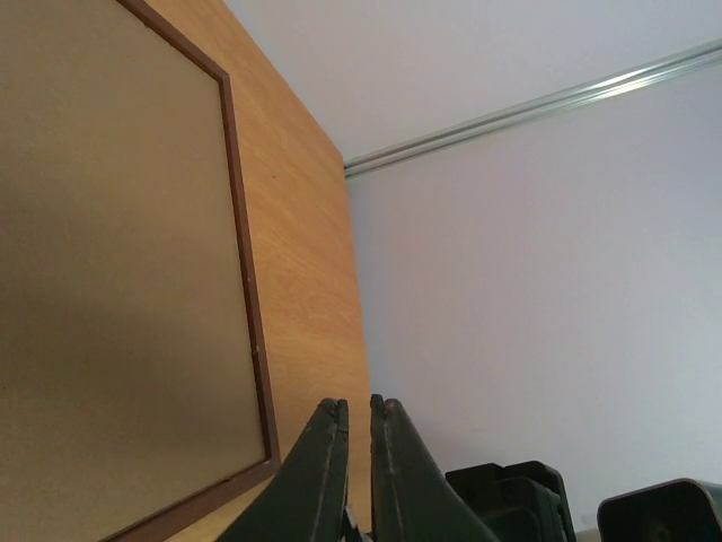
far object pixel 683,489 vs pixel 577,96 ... Pixel 577,96
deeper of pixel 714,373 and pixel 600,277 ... Pixel 600,277
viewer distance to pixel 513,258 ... 784 mm
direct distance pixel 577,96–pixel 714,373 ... 508 mm
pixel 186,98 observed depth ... 443 mm
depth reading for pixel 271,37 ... 637 mm
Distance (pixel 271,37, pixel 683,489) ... 683 mm
